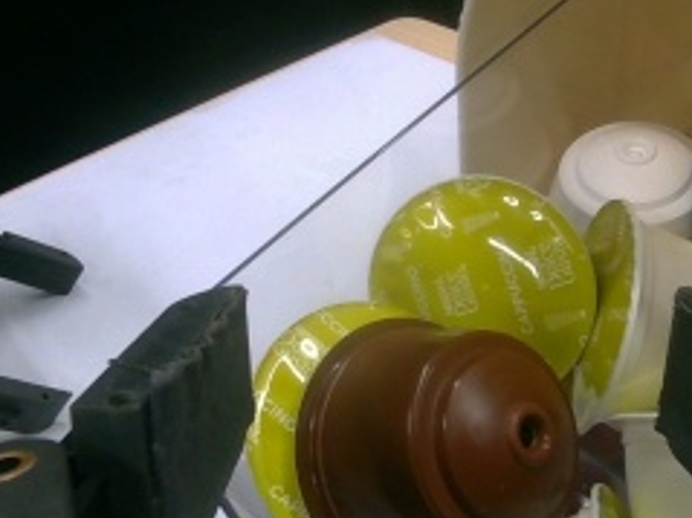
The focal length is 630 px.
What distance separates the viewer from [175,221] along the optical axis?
386 mm

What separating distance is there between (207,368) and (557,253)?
8.4cm

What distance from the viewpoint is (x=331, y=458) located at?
10.9 centimetres

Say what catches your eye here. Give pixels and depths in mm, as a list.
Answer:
- white capsule [632,169]: 149 mm
- brown coffee capsule [432,447]: 95 mm

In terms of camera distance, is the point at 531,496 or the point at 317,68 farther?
the point at 317,68

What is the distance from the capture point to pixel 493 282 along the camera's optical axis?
5.37 inches

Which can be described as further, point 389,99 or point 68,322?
point 389,99

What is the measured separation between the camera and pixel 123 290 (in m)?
0.346

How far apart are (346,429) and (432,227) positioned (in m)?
0.054

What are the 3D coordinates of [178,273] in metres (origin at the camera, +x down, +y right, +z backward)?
(0.008, -0.091, -0.352)

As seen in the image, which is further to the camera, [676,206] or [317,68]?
[317,68]

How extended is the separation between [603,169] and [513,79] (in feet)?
0.105

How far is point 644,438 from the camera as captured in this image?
0.363ft

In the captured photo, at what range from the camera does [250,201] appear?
0.394m

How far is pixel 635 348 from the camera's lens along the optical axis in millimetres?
113

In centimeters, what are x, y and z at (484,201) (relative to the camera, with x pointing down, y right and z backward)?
(-1.3, 3.1, -13.8)

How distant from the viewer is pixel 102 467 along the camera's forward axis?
0.064 meters
